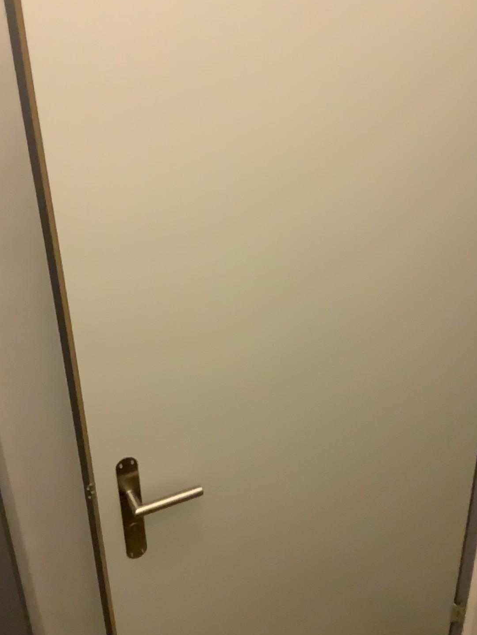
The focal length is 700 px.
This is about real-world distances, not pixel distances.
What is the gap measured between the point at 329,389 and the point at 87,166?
0.66 metres

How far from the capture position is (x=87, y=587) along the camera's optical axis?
1854mm

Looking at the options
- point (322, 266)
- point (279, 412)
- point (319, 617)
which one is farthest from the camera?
point (319, 617)

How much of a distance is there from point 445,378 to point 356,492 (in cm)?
32

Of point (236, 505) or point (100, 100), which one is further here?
point (236, 505)

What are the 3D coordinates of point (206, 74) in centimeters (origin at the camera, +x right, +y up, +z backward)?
(-5, 35, -102)

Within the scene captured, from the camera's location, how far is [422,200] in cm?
131

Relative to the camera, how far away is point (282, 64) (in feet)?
3.50

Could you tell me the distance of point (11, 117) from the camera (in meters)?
1.32

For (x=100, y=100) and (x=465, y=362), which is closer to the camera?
(x=100, y=100)

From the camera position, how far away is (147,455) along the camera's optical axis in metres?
1.26

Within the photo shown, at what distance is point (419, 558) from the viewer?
1773mm

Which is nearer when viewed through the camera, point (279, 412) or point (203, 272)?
point (203, 272)

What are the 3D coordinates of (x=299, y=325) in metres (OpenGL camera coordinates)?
(0.11, -0.02, -1.28)

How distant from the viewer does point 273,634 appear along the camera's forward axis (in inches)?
63.7

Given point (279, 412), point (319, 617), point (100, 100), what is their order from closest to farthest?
point (100, 100) < point (279, 412) < point (319, 617)

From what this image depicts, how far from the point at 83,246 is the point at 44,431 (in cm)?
74

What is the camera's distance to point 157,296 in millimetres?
1126

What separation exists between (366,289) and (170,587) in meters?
0.71

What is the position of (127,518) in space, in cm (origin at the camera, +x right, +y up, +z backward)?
(-20, -37, -127)

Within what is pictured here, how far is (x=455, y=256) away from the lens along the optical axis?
4.61 feet

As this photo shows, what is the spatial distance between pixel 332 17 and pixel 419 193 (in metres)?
0.37

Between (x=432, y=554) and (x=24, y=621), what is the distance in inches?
40.6
